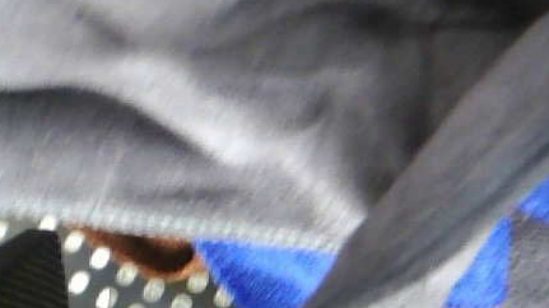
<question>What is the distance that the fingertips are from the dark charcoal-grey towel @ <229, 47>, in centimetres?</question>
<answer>4.6 cm</answer>
